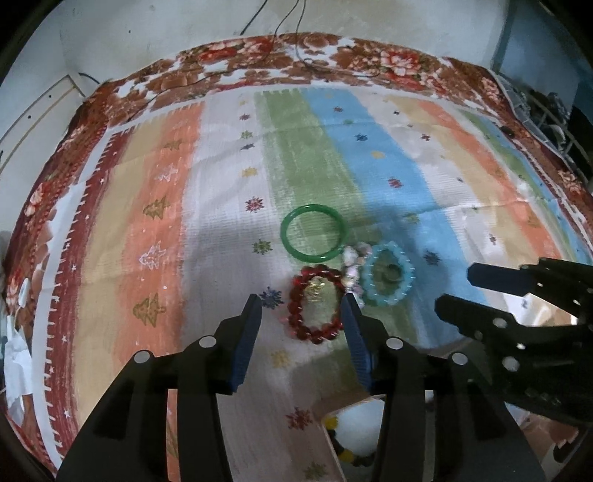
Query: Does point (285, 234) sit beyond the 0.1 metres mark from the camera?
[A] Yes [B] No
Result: A
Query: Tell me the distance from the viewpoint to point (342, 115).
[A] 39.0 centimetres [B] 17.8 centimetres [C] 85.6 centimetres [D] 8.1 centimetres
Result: A
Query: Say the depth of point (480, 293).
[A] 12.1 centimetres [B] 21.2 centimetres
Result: B
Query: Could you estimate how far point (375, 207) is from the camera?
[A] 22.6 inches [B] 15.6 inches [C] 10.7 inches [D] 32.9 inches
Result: C
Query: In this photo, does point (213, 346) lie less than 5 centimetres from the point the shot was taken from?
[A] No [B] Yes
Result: A
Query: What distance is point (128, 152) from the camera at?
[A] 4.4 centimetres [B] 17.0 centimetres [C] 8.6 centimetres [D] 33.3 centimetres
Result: D
